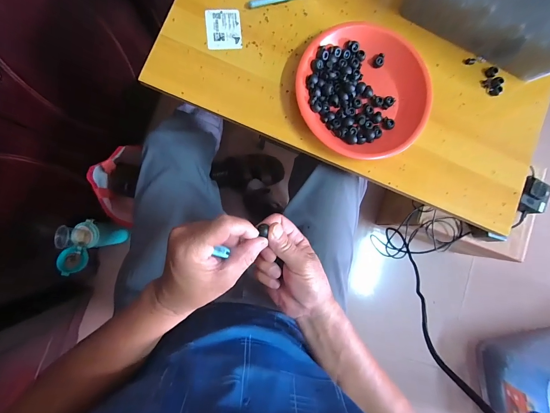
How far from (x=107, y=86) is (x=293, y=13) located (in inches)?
17.77

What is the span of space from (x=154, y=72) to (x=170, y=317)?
32.4 cm

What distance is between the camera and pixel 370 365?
32.2cm

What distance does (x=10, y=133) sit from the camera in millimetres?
418

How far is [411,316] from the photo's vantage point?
0.930 meters

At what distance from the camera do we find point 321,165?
1.453 feet

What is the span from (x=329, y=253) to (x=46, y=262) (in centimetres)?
59.9

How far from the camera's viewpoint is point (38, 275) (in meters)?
0.567

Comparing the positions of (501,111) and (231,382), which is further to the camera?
(501,111)

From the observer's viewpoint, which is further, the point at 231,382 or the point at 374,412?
the point at 374,412

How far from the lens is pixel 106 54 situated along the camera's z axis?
57.7 cm

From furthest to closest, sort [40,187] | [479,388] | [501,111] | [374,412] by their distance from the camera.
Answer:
[479,388], [40,187], [501,111], [374,412]

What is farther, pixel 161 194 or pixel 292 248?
pixel 161 194

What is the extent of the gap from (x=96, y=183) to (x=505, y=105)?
821 millimetres

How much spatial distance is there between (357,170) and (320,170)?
65 mm

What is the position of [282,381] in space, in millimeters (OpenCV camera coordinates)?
(8, 185, 284)

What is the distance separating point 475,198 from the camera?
0.416m

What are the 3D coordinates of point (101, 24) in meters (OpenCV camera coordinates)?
(-0.353, -0.369, 0.545)

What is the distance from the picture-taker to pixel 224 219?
25.3 centimetres

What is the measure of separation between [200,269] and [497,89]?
515 mm

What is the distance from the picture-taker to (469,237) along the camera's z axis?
69.4 centimetres

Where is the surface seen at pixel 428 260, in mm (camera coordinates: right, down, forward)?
(525, 184, 917)

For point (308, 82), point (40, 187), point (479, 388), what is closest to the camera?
point (308, 82)
